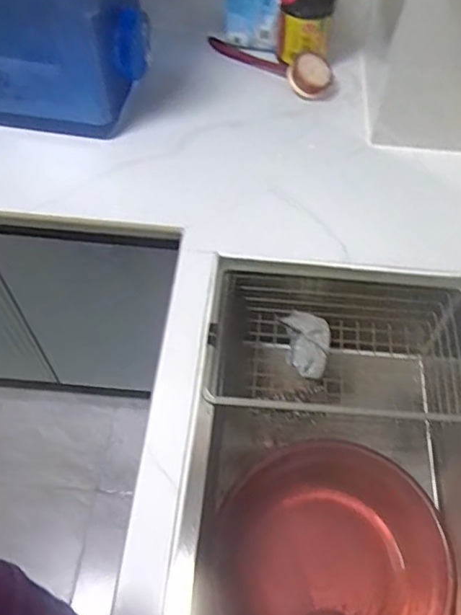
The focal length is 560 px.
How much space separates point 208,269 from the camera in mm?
799

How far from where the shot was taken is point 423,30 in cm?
82.6

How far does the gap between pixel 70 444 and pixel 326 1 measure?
1.186m

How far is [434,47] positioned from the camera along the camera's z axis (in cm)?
83.9

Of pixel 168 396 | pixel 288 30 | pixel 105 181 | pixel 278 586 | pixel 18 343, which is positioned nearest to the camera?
pixel 168 396

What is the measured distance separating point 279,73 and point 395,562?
0.885 metres

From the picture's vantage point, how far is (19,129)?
3.220 feet

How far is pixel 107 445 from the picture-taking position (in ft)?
4.791

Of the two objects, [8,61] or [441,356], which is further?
[8,61]

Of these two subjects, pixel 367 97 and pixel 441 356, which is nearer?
pixel 441 356

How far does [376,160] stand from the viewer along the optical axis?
99.2 cm

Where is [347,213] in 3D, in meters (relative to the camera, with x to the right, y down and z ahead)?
(0.229, -0.179, 1.063)

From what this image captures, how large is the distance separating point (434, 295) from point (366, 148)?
32.0 cm

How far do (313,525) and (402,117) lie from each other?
677 millimetres

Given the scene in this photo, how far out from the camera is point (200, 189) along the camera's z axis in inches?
40.23

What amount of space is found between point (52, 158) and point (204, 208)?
0.890 ft

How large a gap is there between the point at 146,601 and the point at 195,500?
112 millimetres

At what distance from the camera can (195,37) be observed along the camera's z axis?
110.2 centimetres

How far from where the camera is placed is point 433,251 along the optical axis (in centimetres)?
102.4

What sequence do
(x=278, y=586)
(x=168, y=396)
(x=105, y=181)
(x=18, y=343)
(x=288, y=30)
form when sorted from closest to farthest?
(x=168, y=396)
(x=278, y=586)
(x=105, y=181)
(x=288, y=30)
(x=18, y=343)

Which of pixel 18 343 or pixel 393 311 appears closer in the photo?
pixel 393 311

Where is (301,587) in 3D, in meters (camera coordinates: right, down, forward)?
(0.105, 0.405, 0.794)

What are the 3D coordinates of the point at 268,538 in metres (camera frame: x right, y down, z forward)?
(0.061, 0.348, 0.834)
